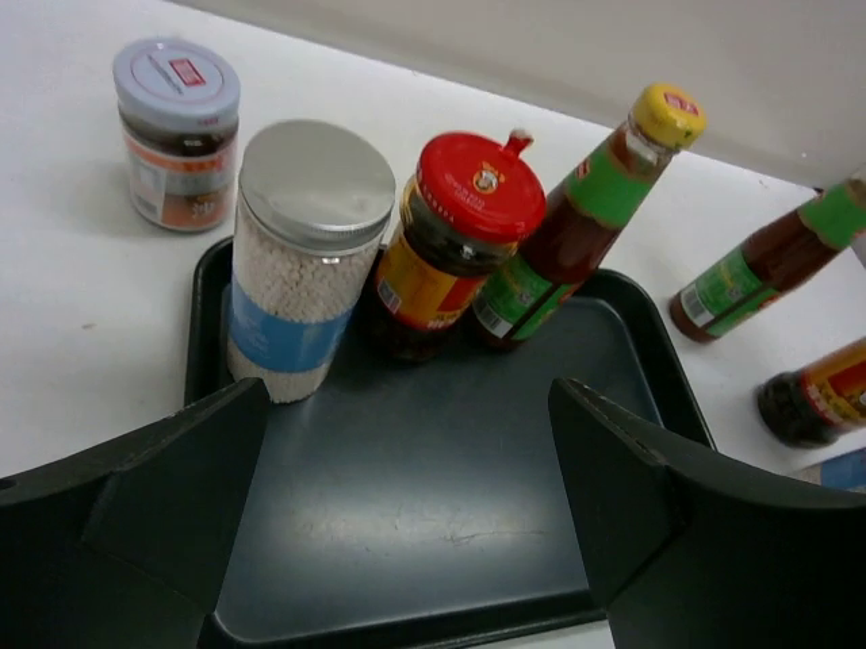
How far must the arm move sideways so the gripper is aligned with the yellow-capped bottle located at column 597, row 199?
93 millimeters right.
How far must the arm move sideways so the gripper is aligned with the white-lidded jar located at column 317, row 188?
33 millimeters left.
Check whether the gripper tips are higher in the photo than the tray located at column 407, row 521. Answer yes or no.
Yes.
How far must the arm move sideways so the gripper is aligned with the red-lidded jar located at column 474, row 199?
28 millimeters right.
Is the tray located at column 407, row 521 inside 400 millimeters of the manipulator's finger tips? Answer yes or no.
Yes.
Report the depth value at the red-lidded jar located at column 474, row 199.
Roughly 238 millimeters.
